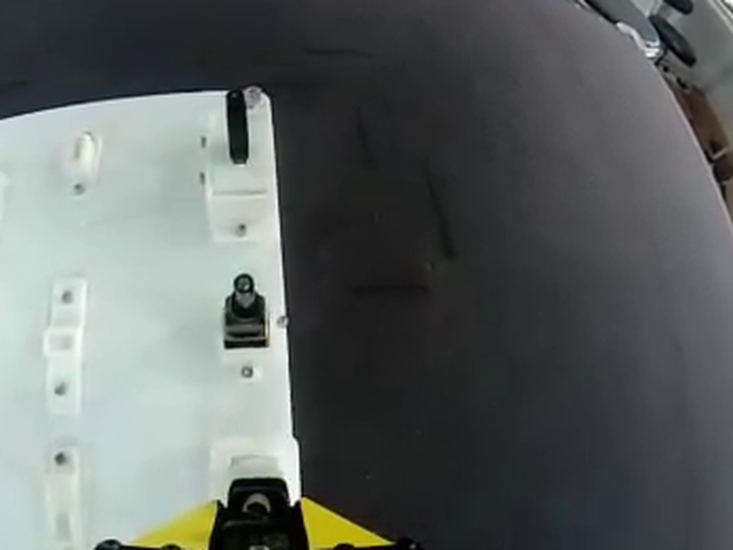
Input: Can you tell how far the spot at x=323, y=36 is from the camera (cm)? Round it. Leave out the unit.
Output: 26
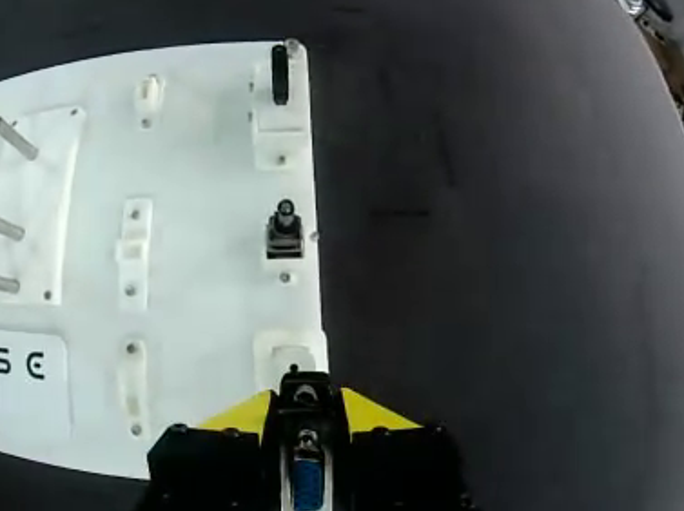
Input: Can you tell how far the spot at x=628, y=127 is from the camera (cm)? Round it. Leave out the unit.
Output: 27
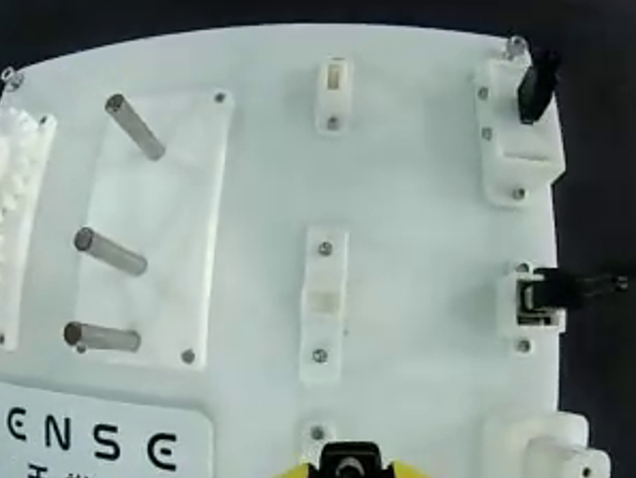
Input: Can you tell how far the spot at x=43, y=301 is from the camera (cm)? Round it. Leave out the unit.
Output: 18
